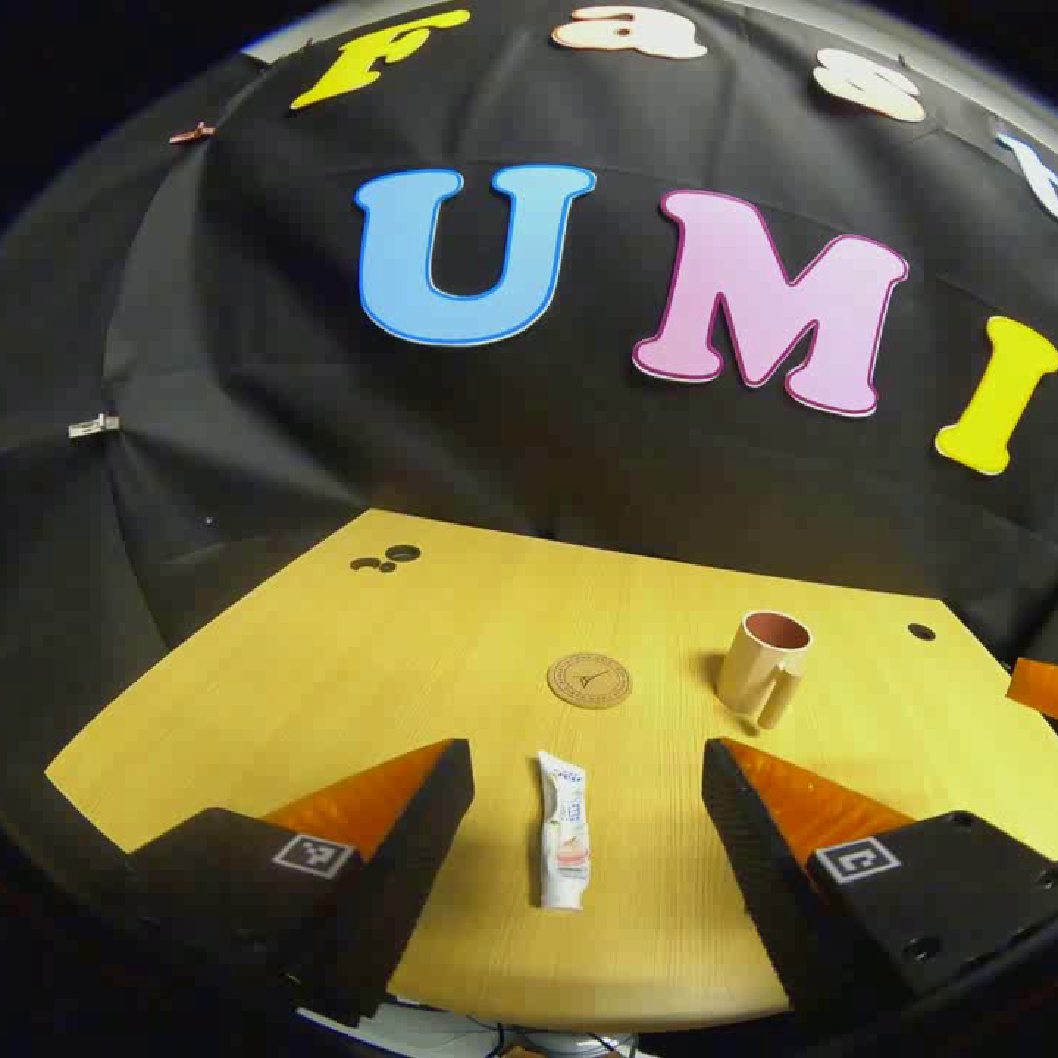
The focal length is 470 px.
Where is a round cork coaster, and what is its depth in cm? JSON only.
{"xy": [589, 679], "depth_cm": 48.5}
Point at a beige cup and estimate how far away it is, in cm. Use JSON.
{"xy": [764, 664], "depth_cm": 43.3}
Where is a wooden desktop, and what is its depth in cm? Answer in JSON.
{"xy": [359, 676], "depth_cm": 42.0}
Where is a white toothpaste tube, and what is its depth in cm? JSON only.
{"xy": [565, 830], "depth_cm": 28.0}
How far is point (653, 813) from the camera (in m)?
0.335
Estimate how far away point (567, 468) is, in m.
0.704
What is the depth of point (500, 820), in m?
0.305
